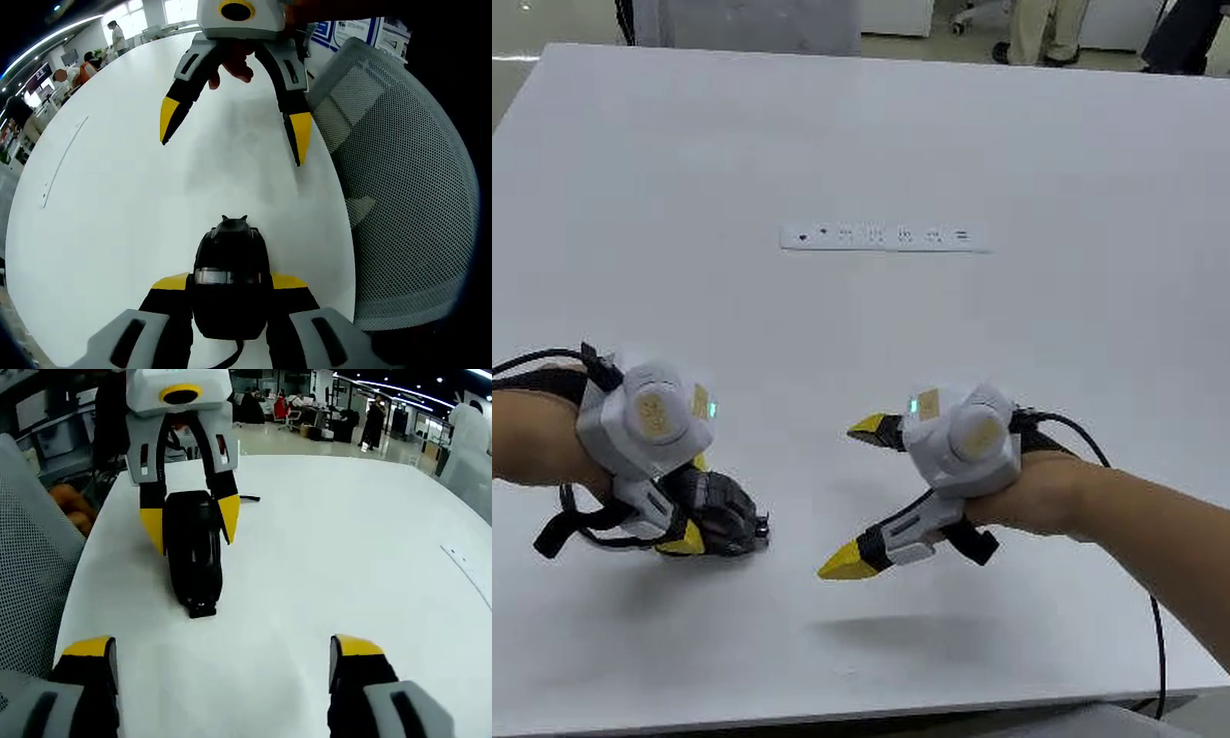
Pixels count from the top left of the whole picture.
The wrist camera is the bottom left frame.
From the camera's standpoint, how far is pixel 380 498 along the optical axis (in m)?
0.406

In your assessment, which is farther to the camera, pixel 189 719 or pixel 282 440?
pixel 282 440

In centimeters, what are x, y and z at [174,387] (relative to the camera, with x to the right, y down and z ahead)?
(-4.0, -9.7, 9.6)

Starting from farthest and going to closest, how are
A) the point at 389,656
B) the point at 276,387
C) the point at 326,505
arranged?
the point at 276,387
the point at 326,505
the point at 389,656

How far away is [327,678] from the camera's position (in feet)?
0.477

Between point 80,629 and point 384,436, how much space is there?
21.331ft

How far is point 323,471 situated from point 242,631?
44.6 cm

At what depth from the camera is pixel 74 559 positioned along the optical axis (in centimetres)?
22.8

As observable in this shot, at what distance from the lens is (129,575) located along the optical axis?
212 mm

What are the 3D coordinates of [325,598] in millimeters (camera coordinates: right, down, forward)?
(80, 45, 207)

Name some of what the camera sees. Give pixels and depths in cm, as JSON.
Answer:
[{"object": "tape measure", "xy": [192, 540], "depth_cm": 16.3}]

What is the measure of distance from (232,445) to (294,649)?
179 millimetres

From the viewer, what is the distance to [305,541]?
27.3 cm

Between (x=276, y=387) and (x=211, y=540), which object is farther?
(x=276, y=387)

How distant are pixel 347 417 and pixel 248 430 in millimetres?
2369

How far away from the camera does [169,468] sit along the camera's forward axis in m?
0.450

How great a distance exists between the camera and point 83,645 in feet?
0.249

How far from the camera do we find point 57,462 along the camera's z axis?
2.502ft
